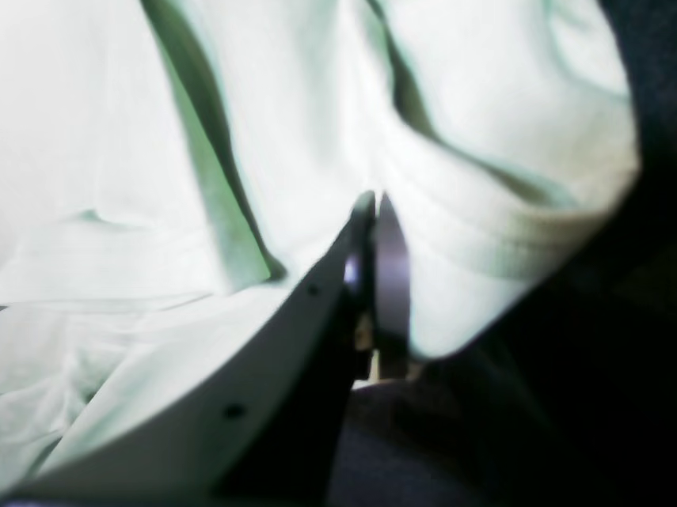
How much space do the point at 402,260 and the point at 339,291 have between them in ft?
0.051

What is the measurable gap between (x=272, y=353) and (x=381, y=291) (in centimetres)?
3.0

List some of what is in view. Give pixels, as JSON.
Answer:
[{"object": "T-shirt", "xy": [96, 171]}]

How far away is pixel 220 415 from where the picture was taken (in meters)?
0.059

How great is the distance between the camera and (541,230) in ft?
0.260

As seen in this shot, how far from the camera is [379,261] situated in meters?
0.091

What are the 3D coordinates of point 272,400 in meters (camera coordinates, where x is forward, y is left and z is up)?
(0.060, 0.008, -0.020)

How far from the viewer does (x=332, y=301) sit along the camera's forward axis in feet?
0.271

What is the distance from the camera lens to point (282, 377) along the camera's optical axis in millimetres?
65

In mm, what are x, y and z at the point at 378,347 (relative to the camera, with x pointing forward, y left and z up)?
(96, -9, -21)

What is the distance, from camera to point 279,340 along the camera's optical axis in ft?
0.243

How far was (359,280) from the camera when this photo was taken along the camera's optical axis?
90mm

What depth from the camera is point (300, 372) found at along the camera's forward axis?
6.6cm
